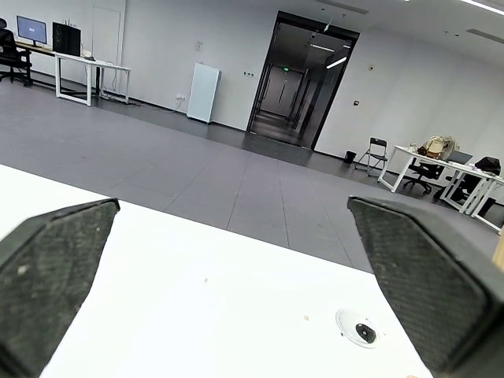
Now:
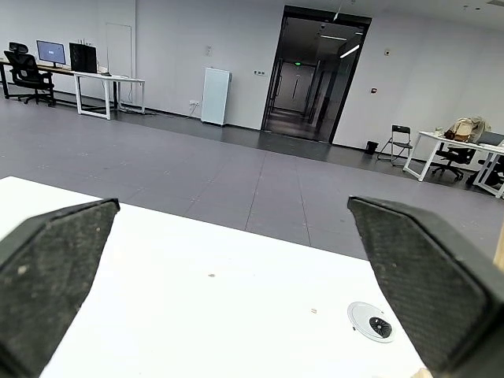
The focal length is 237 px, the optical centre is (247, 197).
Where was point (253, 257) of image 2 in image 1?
[247, 261]
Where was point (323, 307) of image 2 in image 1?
[313, 313]
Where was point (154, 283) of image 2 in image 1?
[149, 285]
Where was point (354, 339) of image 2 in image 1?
[342, 345]
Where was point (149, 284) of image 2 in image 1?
[144, 285]
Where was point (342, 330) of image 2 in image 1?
[330, 336]
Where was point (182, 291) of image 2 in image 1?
[178, 294]
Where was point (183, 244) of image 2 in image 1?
[177, 245]
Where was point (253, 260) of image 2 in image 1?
[247, 264]
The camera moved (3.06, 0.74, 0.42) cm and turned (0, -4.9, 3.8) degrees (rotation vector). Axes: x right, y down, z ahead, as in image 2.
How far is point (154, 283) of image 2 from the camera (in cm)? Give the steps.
Same point in image 1: (149, 285)
Lens distortion: small
With the camera's turn undone = (149, 285) rotated by (0, 4.9, -3.8) degrees = (178, 288)
Disparity in x = 178 - 154 = 24 px
Pixels from centre = 178 - 247 = -69 px
Depth = (focal length * move right - pixels from centre * move ahead) / disparity = (237 * 3.06 - (-69) * 0.42) / 24 = (725.22 - (-28.98)) / 24 = 754.2 / 24 = 31.4 cm
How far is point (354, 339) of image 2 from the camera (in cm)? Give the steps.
Same point in image 1: (342, 345)
Lens distortion: small
With the camera's turn undone = (342, 345) rotated by (0, 4.9, -3.8) degrees = (377, 344)
Disparity in x = 377 - 354 = 23 px
Pixels from centre = 377 - 247 = 130 px
Depth = (focal length * move right - pixels from centre * move ahead) / disparity = (237 * 3.06 - 130 * 0.42) / 23 = (725.22 - 54.6) / 23 = 670.62 / 23 = 29.2 cm
